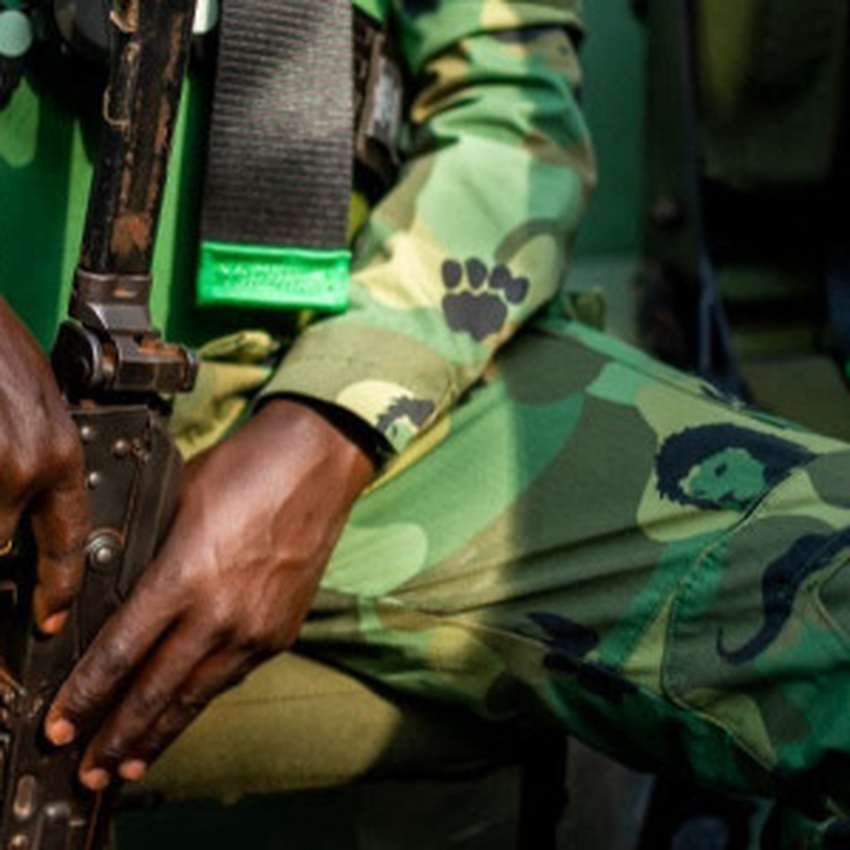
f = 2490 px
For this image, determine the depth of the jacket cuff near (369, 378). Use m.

1.533

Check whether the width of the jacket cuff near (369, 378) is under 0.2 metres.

yes

